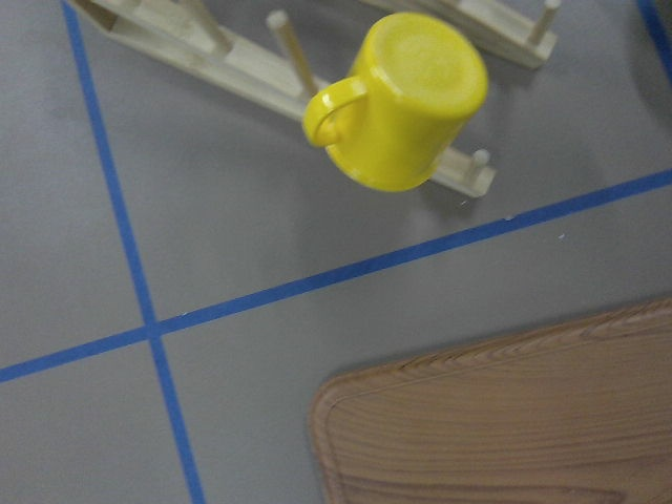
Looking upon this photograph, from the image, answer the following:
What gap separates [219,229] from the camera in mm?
354

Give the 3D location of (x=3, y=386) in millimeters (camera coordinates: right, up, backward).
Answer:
(-250, -100, -364)

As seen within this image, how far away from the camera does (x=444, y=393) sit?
1.026ft

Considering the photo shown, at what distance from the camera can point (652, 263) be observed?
0.319m

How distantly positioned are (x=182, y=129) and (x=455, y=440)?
11.37 inches

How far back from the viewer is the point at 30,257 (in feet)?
1.213

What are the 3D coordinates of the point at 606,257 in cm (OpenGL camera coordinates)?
(17.9, -0.2, -32.3)

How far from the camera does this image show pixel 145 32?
35.3 cm

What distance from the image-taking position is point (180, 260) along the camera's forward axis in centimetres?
35.6

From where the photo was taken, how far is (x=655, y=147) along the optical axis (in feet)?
1.065

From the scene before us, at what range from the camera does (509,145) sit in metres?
0.336

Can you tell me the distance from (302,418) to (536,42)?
295 millimetres

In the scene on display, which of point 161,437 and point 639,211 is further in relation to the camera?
point 161,437

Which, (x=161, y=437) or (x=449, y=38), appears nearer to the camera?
(x=449, y=38)

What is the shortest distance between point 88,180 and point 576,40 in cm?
36.7

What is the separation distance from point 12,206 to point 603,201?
1.415 feet

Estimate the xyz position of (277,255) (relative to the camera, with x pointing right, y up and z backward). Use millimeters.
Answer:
(-42, -1, -348)

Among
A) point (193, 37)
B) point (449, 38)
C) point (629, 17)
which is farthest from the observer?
point (629, 17)

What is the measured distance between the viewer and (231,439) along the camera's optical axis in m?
0.341

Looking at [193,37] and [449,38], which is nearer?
[449,38]

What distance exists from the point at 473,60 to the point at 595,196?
5.68 inches

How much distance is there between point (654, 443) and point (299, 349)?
0.752 ft

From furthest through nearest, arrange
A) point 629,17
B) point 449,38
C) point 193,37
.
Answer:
point 629,17, point 193,37, point 449,38
